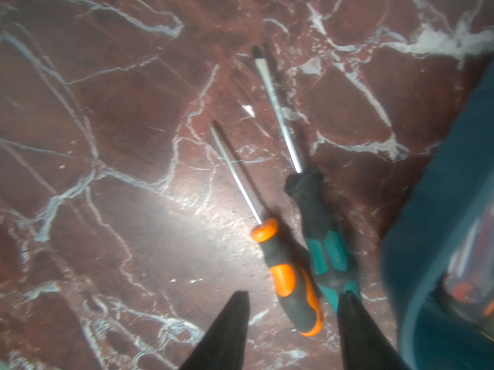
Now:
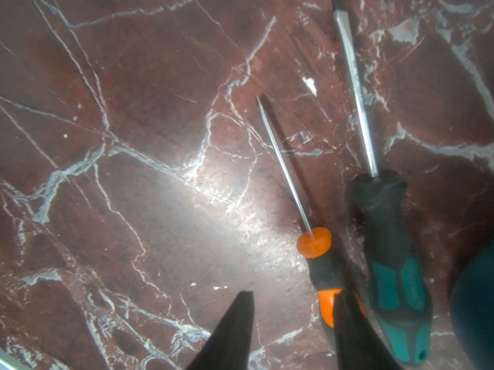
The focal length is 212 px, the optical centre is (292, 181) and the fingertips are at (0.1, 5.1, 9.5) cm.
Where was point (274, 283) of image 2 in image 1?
[240, 271]
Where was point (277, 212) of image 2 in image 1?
[236, 210]
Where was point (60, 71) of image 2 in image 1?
[57, 117]
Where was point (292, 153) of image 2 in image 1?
[241, 162]
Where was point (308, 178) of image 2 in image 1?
[255, 180]
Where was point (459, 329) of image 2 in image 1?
[388, 292]
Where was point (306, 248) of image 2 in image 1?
[256, 235]
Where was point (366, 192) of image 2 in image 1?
[290, 184]
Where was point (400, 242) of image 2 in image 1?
[321, 219]
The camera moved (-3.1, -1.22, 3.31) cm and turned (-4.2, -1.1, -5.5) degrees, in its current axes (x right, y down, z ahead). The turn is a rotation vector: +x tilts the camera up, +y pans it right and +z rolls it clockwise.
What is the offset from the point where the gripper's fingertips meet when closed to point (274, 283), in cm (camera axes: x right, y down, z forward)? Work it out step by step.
Match in image 1: (240, 271)
Lens distortion: small
With the camera's turn undone = (240, 271) rotated by (4.2, 1.1, 5.5) degrees = (238, 248)
Shift in x = 238 - 274 = -36 px
Pixels from centre = 238 - 292 = -54 px
Depth = (focal length * move right - pixels from centre * move ahead) / shift = (212 * (-3.1) - (-54) * 3.31) / (-36) = (-657.2 - (-178.74)) / (-36) = -478.46 / (-36) = 13.3 cm
Right of the camera: about -1.1 cm
Down from the camera: about 6.0 cm
From the fingertips = (right, down, depth) - fingertips = (-1.1, 6.0, 13.3) - (0.1, 5.1, 9.5) = (-1.2, 0.9, 3.8) cm
Would the fingertips close on that exact spot? no
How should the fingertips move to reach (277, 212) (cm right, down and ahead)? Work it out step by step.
Match in image 1: (236, 210)
Lens distortion: small
With the camera's turn undone = (236, 210) rotated by (4.2, 1.1, 5.5) degrees = (239, 189)
Shift in x = 239 - 277 = -38 px
Pixels from centre = 239 - 292 = -53 px
Depth = (focal length * move right - pixels from centre * move ahead) / shift = (212 * (-3.1) - (-53) * 3.31) / (-38) = (-657.2 - (-175.43)) / (-38) = -481.77 / (-38) = 12.7 cm
Right of the camera = (x - centre x) * depth / focal length = (277 - 292) * 12.7 / 212 = -0.9 cm
Down from the camera = (y - centre y) * depth / focal length = (212 - 181) * 12.7 / 212 = 1.9 cm
From the fingertips = (right, down, depth) - fingertips = (-0.9, 1.9, 12.7) - (0.1, 5.1, 9.5) = (-1.0, -3.2, 3.2) cm
Would the fingertips close on that exact spot? no
